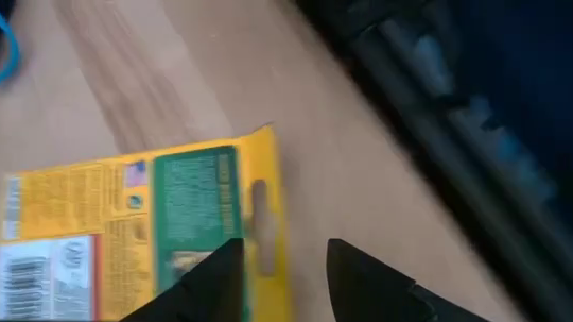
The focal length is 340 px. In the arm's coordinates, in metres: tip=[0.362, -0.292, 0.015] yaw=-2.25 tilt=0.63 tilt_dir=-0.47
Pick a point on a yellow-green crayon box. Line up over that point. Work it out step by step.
Yellow-green crayon box: pixel (116, 221)
Spot straight below the gripper: (284, 255)
Error right in the picture ≈ -0.062 m
Error up in the picture ≈ 0.014 m
Picture right, in the arm's axes = (cos(yaw), sin(yaw)) = (cos(-2.25), sin(-2.25)) = (-0.628, -0.778)
Picture up, in the arm's axes = (-sin(yaw), cos(yaw)) = (0.778, -0.628)
Move = error right × picture right + error up × picture up = -0.062 × (-0.628, -0.778) + 0.014 × (0.778, -0.628) = (0.050, 0.039) m
Goal = tip + move = (0.362, -0.292) + (0.050, 0.039) = (0.412, -0.253) m
Distance to move = √(0.050² + 0.039²) = 0.063 m
Lined up before moving (within 0.02 m)? 0.063 ≥ 0.02, so no
